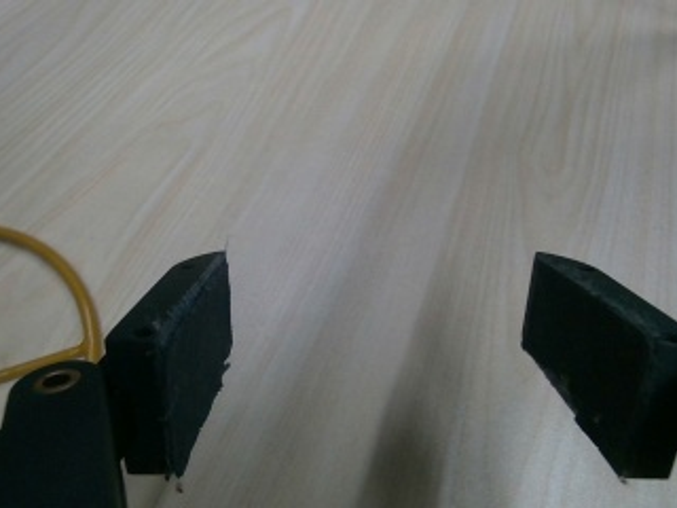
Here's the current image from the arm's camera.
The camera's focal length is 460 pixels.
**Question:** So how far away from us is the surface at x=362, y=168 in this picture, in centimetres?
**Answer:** 20.5 centimetres

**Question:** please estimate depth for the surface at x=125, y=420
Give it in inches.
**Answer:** 2.8 inches

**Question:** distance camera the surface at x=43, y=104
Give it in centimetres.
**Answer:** 23.9 centimetres

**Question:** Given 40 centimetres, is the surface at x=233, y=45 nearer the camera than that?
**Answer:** Yes

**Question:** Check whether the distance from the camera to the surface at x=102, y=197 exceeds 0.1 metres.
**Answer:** Yes

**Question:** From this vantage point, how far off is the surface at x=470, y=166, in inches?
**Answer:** 8.0 inches

